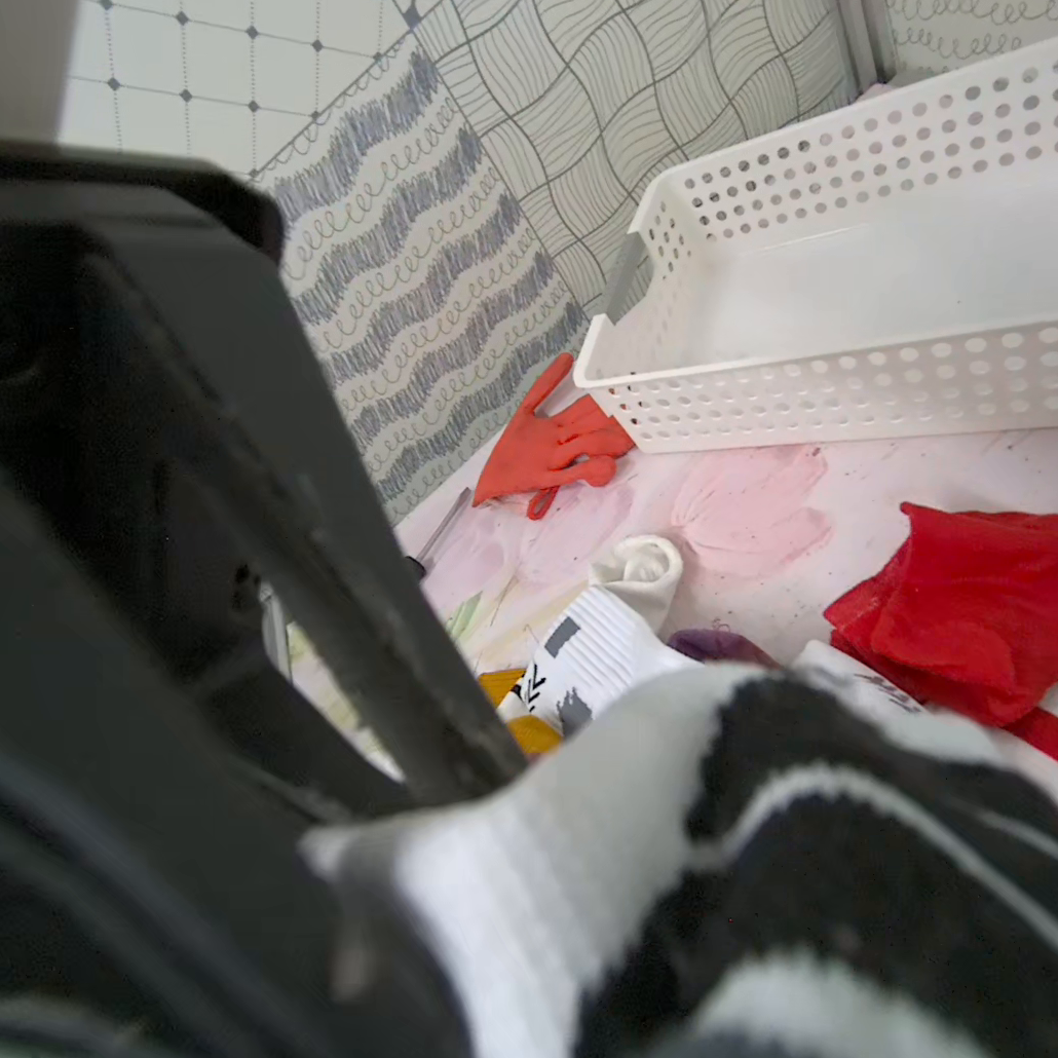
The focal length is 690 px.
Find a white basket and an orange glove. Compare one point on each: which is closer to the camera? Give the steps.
White basket: pixel (884, 400), depth ≈ 37.9 cm
Orange glove: pixel (553, 442), depth ≈ 54.5 cm
Compare the depths: 37.9 < 54.5
Closer: white basket
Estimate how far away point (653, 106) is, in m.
0.58
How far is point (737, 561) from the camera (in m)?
0.42
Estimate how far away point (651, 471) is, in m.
0.50
